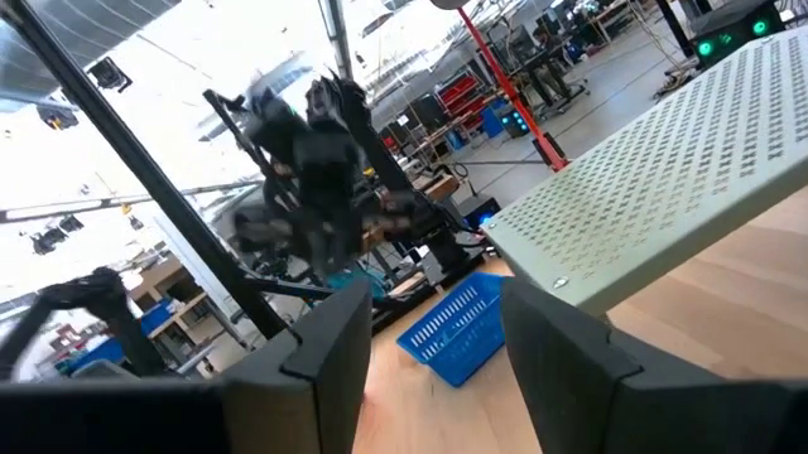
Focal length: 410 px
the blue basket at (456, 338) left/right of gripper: right
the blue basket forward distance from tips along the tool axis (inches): 11.8
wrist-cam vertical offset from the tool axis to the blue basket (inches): down by 9.2
